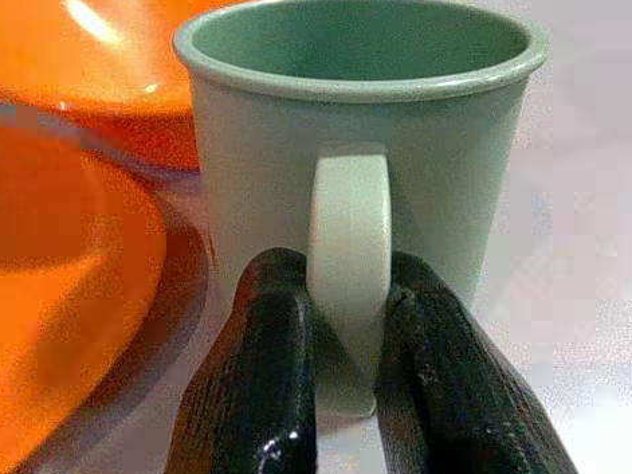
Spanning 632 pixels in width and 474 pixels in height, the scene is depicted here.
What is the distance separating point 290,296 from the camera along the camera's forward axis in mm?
78

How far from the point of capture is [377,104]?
3.65 inches

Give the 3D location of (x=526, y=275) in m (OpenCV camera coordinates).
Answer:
(0.069, 0.013, 0.180)

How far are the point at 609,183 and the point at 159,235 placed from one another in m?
0.18

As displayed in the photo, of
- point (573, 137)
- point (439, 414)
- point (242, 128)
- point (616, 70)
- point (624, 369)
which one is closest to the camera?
point (439, 414)

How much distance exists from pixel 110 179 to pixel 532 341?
0.498 feet

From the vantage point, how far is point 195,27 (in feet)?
0.43

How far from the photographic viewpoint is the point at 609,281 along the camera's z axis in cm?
17.8

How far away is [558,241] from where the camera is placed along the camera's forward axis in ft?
0.64

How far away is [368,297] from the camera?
3.10 inches

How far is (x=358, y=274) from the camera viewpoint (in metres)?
0.08

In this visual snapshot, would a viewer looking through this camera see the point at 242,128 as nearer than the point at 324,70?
Yes

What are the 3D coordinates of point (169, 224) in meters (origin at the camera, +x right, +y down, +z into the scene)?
(-0.054, -0.004, 0.197)

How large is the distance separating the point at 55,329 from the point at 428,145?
11.5 cm

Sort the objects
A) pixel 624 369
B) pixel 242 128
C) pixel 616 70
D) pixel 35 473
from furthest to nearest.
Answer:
pixel 616 70, pixel 624 369, pixel 35 473, pixel 242 128

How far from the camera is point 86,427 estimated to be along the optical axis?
0.14 m

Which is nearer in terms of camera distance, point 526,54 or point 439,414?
point 439,414

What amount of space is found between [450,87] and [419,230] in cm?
3.2

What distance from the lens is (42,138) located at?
21.5cm

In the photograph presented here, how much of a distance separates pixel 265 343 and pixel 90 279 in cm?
11.4

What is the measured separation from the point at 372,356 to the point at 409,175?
37mm

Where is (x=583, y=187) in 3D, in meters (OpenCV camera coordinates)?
(0.106, -0.020, 0.219)

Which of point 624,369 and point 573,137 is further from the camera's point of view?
point 573,137
